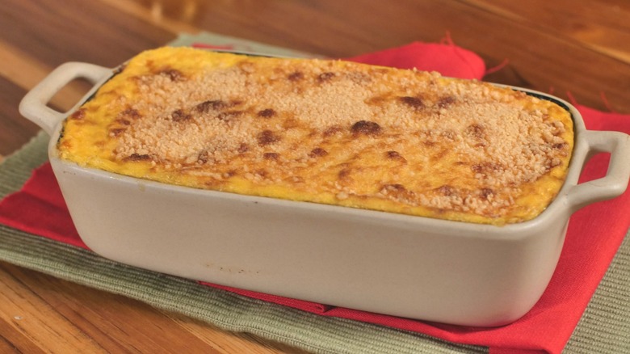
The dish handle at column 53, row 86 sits 0.640 m from the camera.
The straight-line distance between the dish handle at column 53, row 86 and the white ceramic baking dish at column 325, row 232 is 0.182 m.
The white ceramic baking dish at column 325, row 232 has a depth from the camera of 0.549 m.
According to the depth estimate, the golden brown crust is 0.595 m from the camera.
